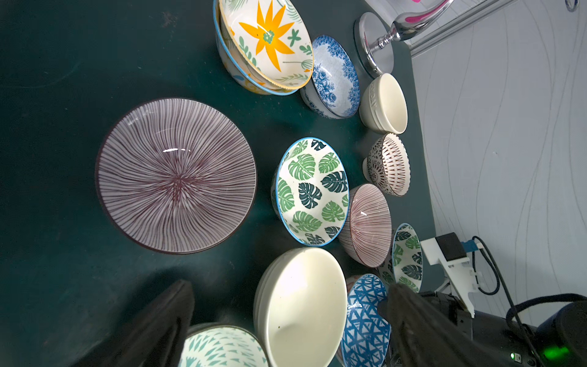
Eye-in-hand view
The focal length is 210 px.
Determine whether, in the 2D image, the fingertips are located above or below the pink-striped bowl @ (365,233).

Below.

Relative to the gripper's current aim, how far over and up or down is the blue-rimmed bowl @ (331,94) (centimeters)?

Right: 6.6 centimeters, then up: 5.0 centimeters.

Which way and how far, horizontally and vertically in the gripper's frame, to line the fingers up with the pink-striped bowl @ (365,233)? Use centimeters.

Right: 12.7 centimeters, then down: 14.7 centimeters.

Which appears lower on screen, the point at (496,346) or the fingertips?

The point at (496,346).

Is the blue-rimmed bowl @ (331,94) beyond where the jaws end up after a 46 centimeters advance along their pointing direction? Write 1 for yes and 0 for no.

0

